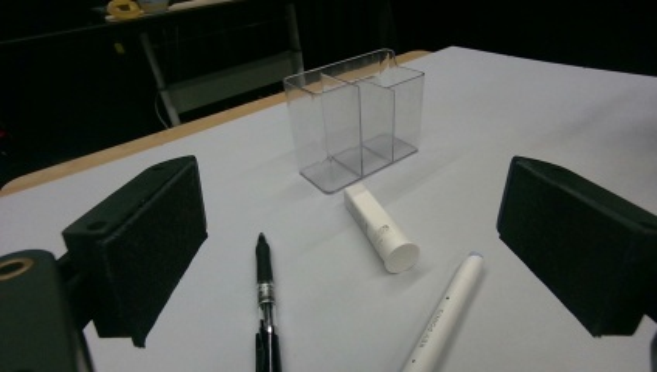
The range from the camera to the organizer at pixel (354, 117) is 11.9 in.
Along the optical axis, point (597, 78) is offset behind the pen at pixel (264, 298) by 10.7 in.
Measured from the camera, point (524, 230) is 3.4 in away.
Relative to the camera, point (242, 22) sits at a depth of 81.1 in.
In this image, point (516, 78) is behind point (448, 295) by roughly 12.4 in.
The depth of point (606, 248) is 2.5 in.
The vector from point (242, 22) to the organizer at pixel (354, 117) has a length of 81.5 in.
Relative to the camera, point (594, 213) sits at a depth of 2.6 in.
